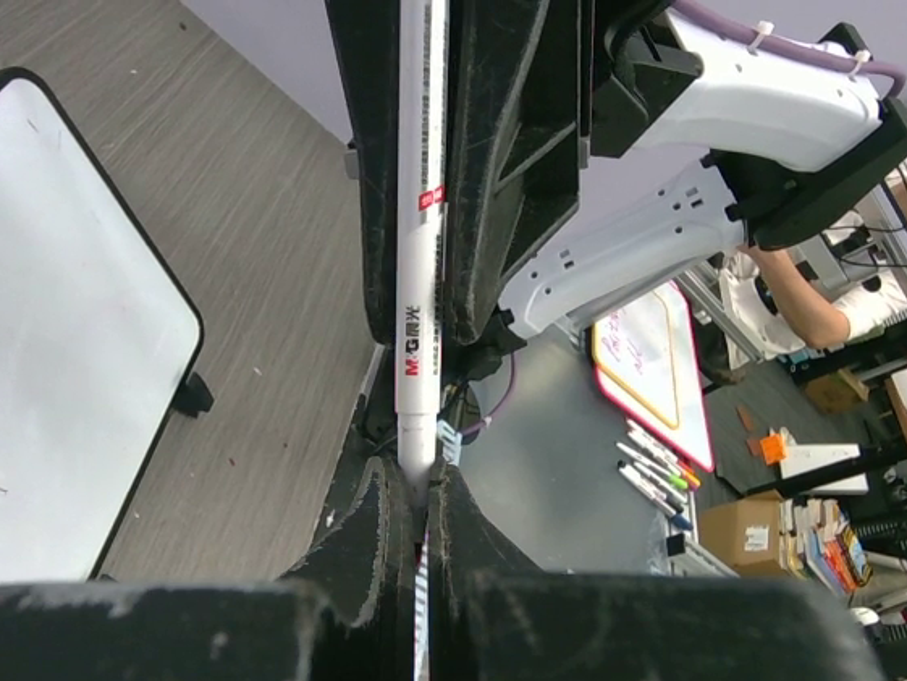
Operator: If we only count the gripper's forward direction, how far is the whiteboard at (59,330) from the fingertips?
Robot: Looks like 168 mm.
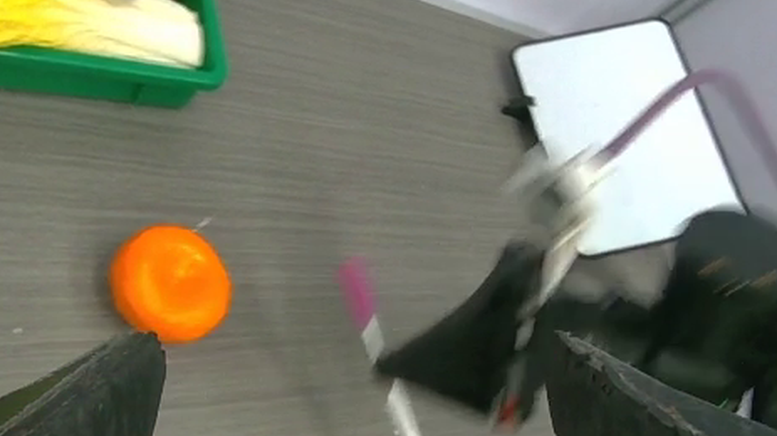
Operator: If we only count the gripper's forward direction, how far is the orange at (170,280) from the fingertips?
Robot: Looks like 193 mm.
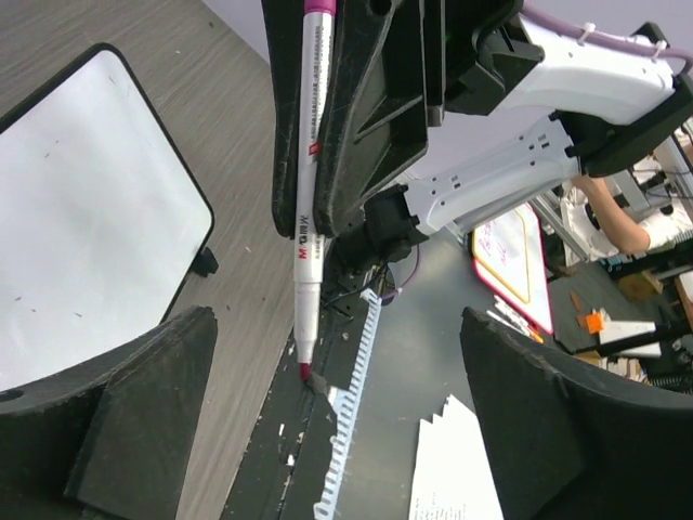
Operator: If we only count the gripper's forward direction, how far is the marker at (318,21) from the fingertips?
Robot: Looks like 74 mm.
